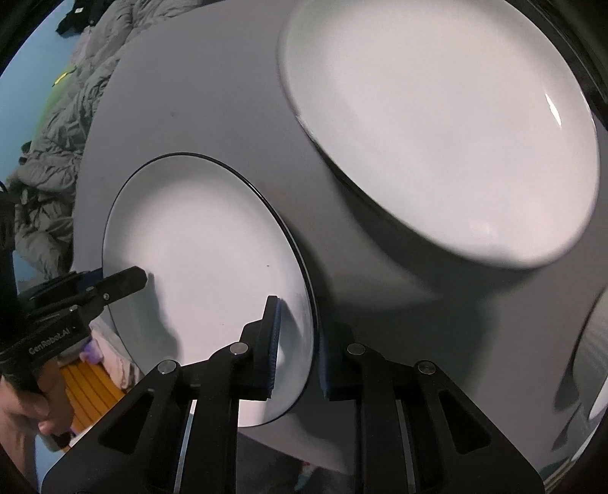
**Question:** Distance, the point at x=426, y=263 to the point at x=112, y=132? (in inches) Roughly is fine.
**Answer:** 13

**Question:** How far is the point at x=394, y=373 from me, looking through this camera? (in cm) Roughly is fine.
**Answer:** 7

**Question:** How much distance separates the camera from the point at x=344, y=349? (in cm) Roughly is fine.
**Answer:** 8

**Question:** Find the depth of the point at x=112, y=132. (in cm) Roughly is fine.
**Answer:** 19

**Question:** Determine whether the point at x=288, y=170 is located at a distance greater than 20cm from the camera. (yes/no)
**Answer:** No.

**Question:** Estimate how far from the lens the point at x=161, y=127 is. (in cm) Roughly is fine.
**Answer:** 16

